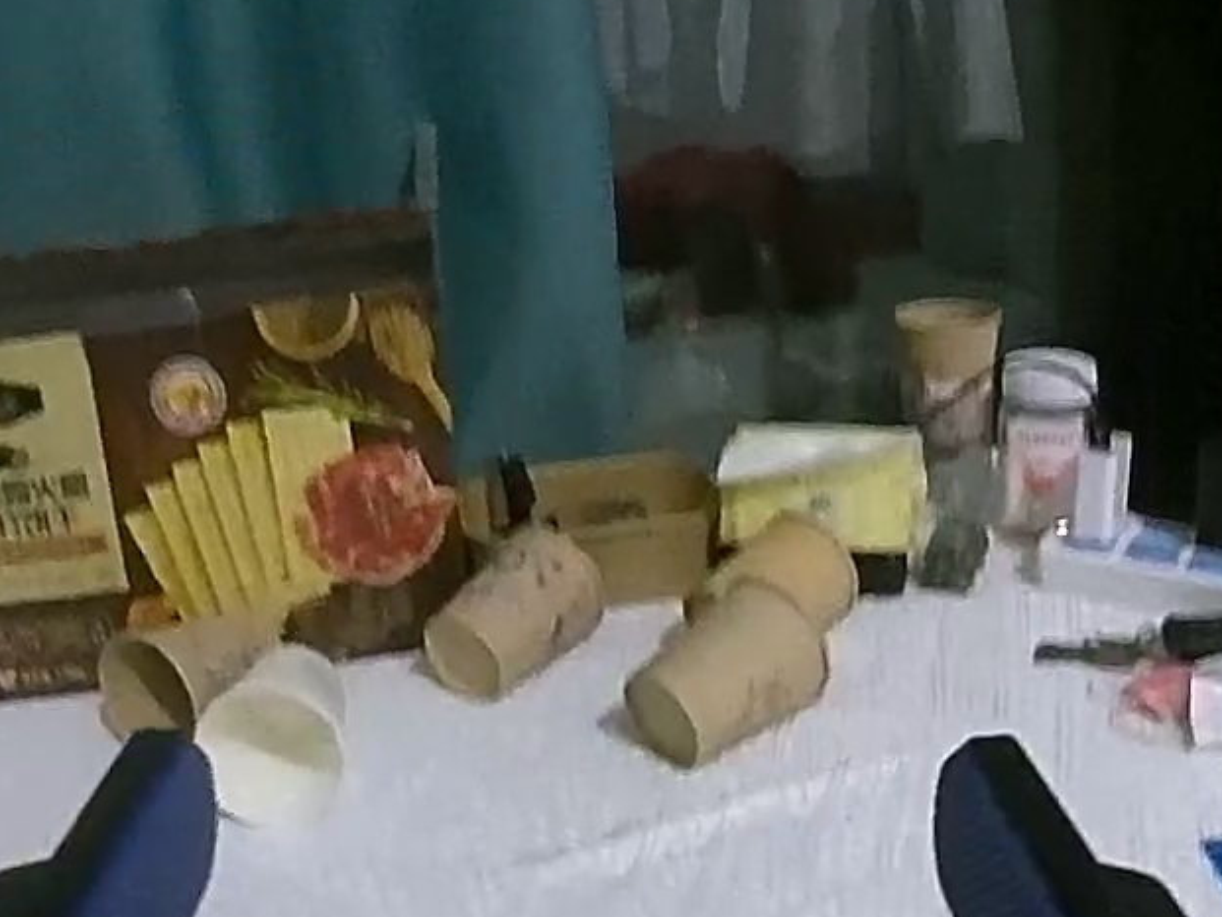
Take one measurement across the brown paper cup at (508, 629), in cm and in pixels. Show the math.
True size ≈ 10.6 cm
Edges: (453, 690), (582, 549)
Size in pixels = √((582 − 453)² + (690 − 549)²) = 191 px
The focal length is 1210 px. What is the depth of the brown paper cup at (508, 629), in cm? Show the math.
Depth = focal length × true size ÷ size in pixels = 1210 × 10.6 ÷ 191 = 67.2 cm
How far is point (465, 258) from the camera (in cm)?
75.7
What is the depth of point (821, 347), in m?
1.308
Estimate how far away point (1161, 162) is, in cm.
118.6
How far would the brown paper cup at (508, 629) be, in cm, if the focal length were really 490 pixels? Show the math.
Depth = focal length × true size ÷ size in pixels = 490 × 10.6 ÷ 191 = 27.2 cm
